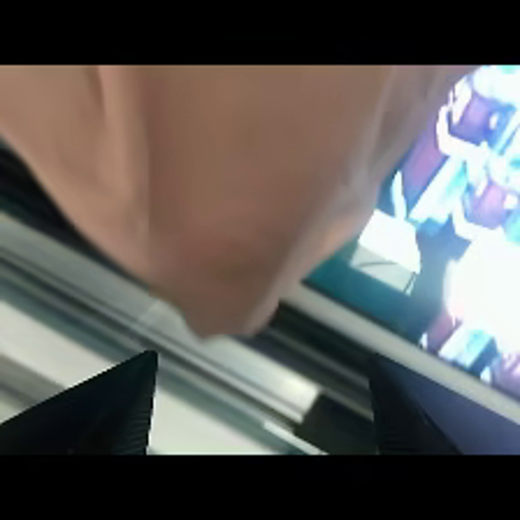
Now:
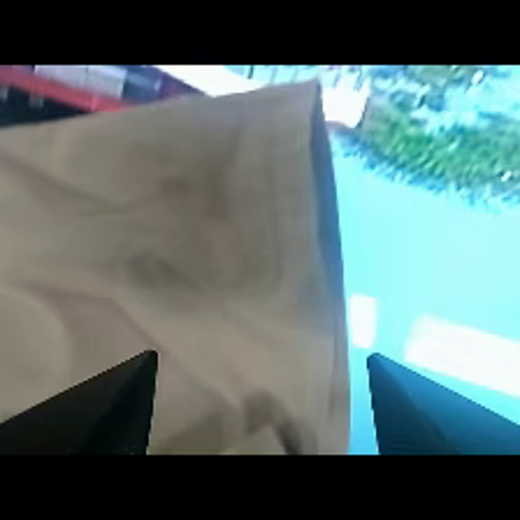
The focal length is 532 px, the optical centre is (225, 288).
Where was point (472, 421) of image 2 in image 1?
on the gripper
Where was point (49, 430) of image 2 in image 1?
on the gripper
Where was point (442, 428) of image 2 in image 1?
on the gripper
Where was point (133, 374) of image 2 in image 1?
on the gripper
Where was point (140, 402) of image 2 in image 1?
on the gripper
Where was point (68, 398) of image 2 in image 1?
on the gripper
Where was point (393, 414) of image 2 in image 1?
on the gripper
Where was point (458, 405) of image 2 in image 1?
on the gripper
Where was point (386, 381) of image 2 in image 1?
on the gripper
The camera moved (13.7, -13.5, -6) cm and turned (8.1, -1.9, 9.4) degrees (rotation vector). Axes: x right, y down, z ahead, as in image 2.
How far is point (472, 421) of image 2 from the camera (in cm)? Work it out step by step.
Match in image 1: it moves with the camera, so can't triangulate
Estimated depth ≈ 11.5 cm
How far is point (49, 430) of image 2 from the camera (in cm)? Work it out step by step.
Match in image 1: it moves with the camera, so can't triangulate
Estimated depth ≈ 10.9 cm
